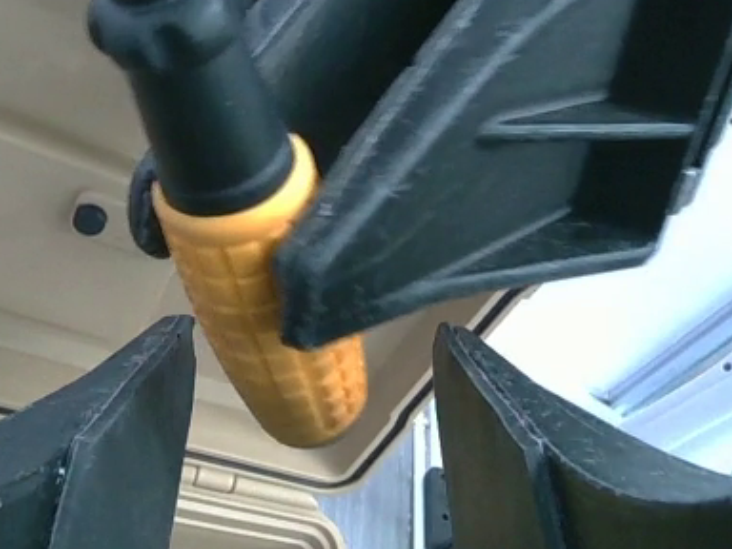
Pixel (523, 422) is at a depth of 95 millimeters.
Depth comparison of pixel (18, 395) and pixel (620, 20): the farther is pixel (18, 395).
Along the camera's viewing axis, pixel (490, 528) is 91 millimeters out.
The depth gap between pixel (326, 222) and the farther pixel (189, 500) is 274 millimeters.
The direct distance between pixel (454, 77) and pixel (189, 500) works out to 313 millimeters.
In the real scene, pixel (18, 395) and pixel (490, 528) are separated by 294 millimeters, point to point.
In this image, the depth of pixel (454, 77) is roughly 92 millimeters.
